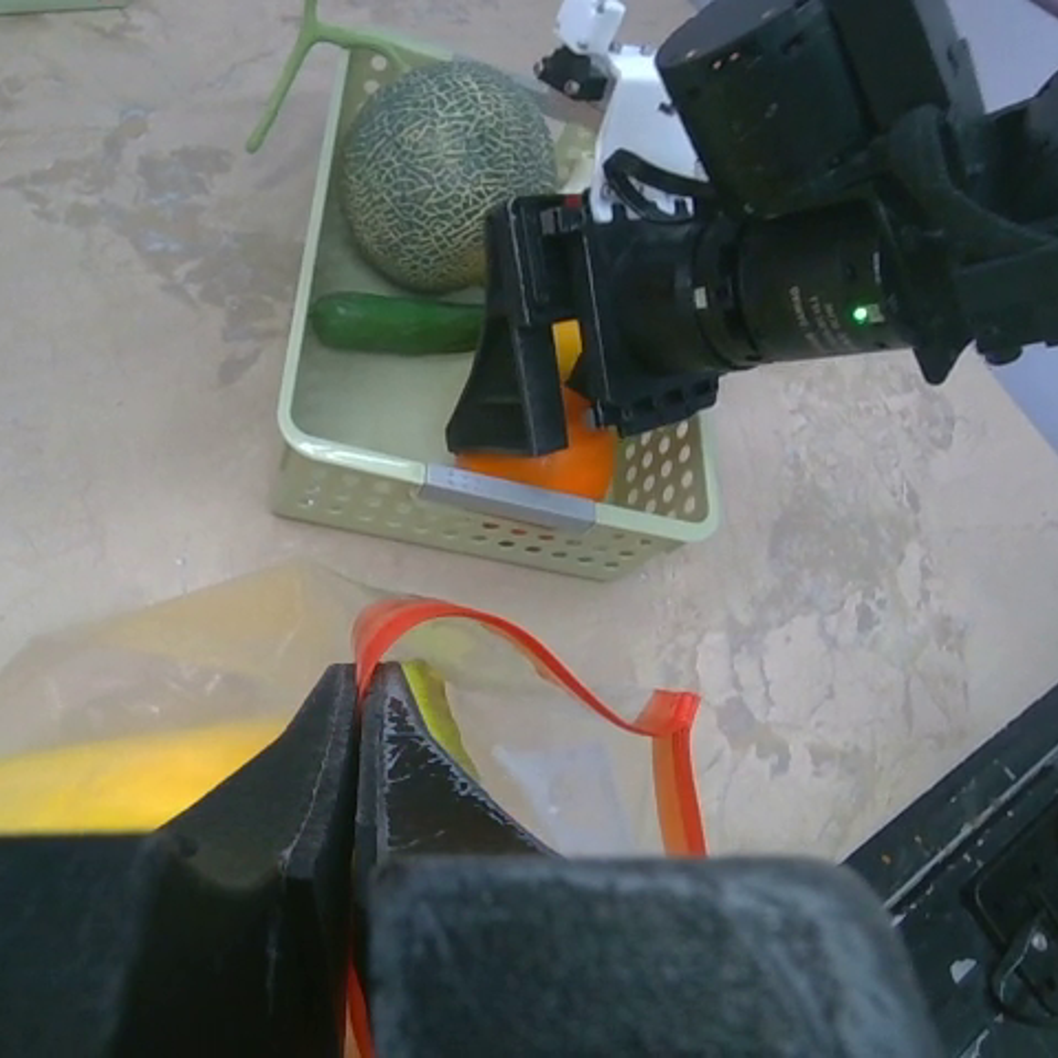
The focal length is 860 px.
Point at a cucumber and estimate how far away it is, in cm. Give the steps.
Position in the image: (402, 322)
Edge pixels: (393, 353), (398, 295)
Size in the image = sqrt((398 - 393)^2 + (353 - 295)^2) = 58 px
True size: about 3.1 cm
Depth = focal length * true size / size in the image = 860 * 3.1 / 58 = 46.0 cm
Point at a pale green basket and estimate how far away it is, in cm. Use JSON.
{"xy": [358, 474], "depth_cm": 37.6}
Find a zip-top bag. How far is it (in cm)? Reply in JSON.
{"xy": [534, 728], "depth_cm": 41.3}
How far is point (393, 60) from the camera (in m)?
0.474
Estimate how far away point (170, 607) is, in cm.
38.9
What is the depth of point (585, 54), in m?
0.326
